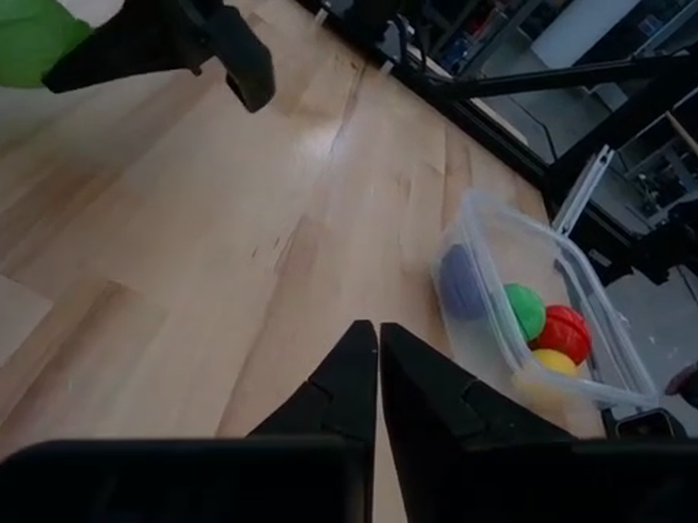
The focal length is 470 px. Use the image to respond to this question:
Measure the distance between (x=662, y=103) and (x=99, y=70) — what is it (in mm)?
680

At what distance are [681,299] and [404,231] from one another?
4728 mm

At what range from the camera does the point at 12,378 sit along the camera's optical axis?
184 millimetres

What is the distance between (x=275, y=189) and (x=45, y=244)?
168 mm

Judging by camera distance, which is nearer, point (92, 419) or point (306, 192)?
point (92, 419)

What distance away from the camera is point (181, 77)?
14.48 inches

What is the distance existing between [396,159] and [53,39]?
13.49 inches

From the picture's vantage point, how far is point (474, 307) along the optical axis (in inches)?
13.47

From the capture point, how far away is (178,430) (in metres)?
0.21

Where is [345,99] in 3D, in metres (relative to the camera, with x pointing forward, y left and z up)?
(0.523, 0.004, 0.180)

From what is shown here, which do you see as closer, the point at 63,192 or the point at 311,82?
the point at 63,192

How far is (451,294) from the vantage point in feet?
1.23

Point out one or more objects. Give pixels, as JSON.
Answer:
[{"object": "tupperware", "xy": [524, 314]}]

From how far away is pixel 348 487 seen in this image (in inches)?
1.42

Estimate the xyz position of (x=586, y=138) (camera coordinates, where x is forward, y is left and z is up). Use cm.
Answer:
(69.0, -34.5, 17.8)

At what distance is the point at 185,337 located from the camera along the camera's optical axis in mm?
240

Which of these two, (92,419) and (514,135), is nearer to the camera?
(92,419)

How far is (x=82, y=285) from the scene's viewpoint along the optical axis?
0.22m
